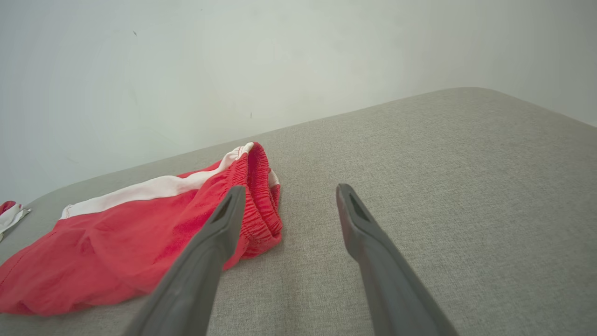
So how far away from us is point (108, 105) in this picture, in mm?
Point (108, 105) sits about 583 mm away.
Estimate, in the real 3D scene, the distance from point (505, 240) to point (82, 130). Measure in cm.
Around 90.9 cm, point to point.
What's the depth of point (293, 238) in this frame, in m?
The depth is 0.206 m.
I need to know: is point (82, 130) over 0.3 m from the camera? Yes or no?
yes
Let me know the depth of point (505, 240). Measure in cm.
It's roughly 16.0 cm from the lens.
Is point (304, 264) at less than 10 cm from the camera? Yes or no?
no
